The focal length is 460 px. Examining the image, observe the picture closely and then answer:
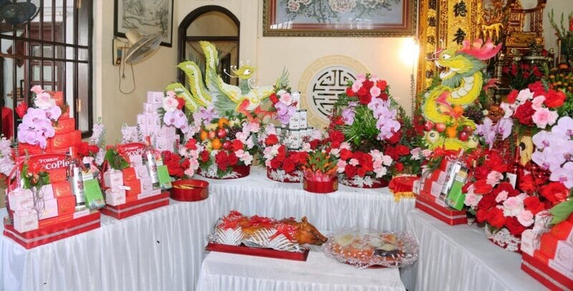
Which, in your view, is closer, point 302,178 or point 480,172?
point 480,172

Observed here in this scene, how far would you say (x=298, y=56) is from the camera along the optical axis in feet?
18.1

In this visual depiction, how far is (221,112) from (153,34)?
149cm

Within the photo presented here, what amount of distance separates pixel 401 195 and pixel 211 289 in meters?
1.23

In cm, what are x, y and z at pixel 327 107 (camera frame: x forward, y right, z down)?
(554, 50, -47)

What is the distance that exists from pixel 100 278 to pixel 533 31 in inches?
201

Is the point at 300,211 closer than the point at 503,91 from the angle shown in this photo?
Yes

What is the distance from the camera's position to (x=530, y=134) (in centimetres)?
190

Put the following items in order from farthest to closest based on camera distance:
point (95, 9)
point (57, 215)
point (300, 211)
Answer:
point (95, 9), point (300, 211), point (57, 215)

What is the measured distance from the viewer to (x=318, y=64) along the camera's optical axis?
5508 mm

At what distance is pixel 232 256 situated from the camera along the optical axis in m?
2.45

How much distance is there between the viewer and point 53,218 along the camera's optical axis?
196 cm

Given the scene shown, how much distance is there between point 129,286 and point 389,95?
193 centimetres

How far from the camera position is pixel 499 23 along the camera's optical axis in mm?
4973

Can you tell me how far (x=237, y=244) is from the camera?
2533 millimetres

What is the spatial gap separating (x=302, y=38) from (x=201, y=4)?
4.35 feet

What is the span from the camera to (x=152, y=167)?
250 centimetres

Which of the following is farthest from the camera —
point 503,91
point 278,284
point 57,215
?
point 503,91

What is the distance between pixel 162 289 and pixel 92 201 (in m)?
0.72

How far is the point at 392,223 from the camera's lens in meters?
2.81

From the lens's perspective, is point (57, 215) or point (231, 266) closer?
point (57, 215)

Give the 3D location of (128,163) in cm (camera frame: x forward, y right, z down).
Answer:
(235, -81, 9)

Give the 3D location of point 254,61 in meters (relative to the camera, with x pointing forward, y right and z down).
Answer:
(5.54, -0.38, -1.02)
